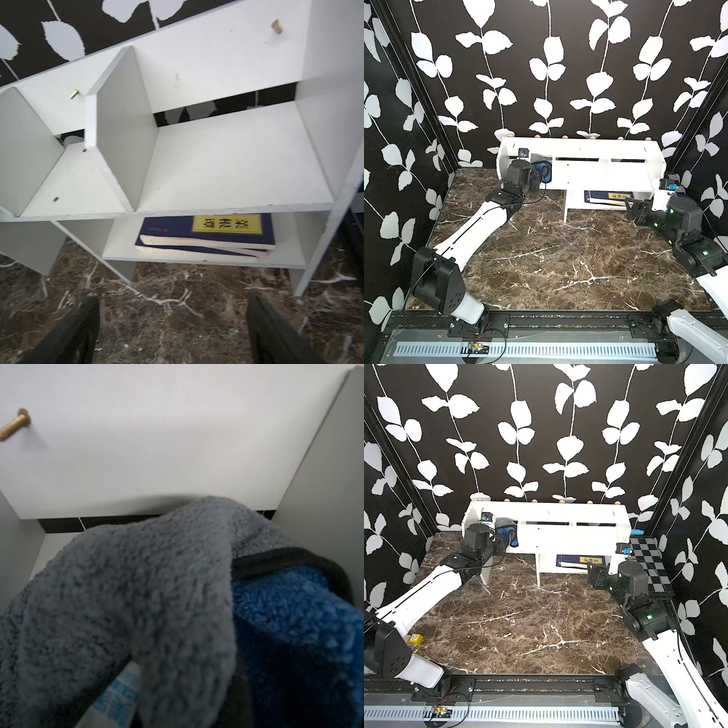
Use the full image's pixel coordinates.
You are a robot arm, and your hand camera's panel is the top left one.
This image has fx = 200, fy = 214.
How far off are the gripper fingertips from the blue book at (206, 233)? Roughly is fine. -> 0.20 m
